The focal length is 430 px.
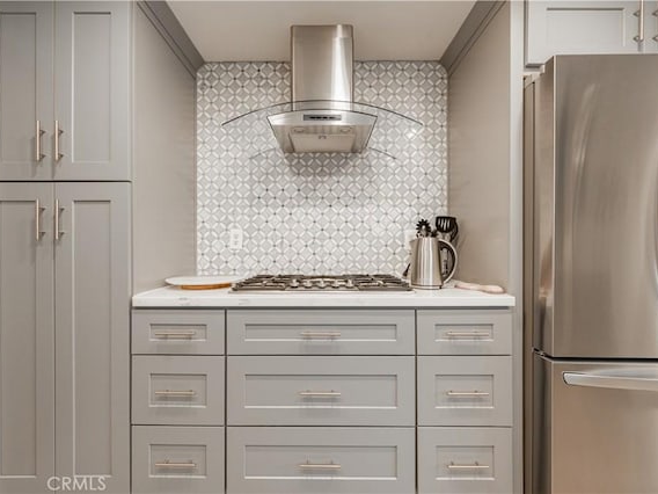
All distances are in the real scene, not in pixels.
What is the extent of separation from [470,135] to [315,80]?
0.79 metres

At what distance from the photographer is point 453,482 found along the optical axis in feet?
5.41

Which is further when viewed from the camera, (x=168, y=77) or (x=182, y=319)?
(x=168, y=77)

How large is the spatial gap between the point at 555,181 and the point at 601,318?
19.6 inches

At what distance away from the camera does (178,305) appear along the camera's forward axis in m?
1.64

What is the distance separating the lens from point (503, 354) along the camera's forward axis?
1648 mm

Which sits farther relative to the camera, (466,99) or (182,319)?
(466,99)

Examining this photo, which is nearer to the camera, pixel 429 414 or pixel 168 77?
pixel 429 414

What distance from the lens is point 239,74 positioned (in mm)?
2445

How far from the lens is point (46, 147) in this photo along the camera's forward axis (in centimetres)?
165

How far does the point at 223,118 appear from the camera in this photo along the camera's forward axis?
2.45 metres

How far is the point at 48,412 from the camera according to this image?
164cm

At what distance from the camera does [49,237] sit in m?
1.65

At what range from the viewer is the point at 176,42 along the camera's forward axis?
2.11 metres

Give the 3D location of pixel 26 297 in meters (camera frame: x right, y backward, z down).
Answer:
(-1.18, -1.65, 0.20)

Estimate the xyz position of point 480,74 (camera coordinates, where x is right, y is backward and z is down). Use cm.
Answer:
(69, -199, -79)

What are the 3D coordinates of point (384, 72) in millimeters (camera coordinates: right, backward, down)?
(310, -2441, -987)

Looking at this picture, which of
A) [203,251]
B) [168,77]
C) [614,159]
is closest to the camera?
[614,159]

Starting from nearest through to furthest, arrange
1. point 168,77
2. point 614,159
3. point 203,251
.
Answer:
point 614,159 → point 168,77 → point 203,251

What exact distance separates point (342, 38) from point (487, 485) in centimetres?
200

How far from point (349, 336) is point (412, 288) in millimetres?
413

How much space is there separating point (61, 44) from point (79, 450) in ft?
5.15

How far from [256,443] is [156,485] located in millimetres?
420
